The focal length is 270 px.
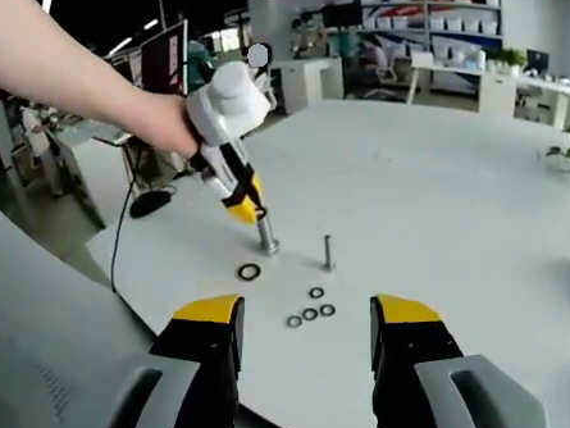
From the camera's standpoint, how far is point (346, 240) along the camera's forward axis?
41.2 centimetres

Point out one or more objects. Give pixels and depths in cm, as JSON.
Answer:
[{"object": "wide stud", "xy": [267, 232], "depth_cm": 38.8}]

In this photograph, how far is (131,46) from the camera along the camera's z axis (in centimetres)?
445.2

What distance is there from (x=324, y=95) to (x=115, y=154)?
3.063 meters

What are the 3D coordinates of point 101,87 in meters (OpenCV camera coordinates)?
(-0.180, -0.114, 0.196)

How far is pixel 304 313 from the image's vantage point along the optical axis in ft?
1.034

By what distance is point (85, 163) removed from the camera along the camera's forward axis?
4.948 ft

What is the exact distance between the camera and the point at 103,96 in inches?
7.92

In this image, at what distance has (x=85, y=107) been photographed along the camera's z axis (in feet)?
0.649

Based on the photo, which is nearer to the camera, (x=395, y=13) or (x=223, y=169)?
(x=223, y=169)

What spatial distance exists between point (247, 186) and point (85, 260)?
74.53 inches

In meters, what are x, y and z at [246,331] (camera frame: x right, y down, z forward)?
(-0.047, 0.143, 0.305)

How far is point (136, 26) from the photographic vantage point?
4.183 m

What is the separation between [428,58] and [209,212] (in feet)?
9.171

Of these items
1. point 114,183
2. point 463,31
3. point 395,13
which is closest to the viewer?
point 114,183

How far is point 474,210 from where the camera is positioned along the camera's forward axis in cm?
40.2

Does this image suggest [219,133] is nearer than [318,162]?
Yes

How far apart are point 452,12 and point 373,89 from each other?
96.05 inches
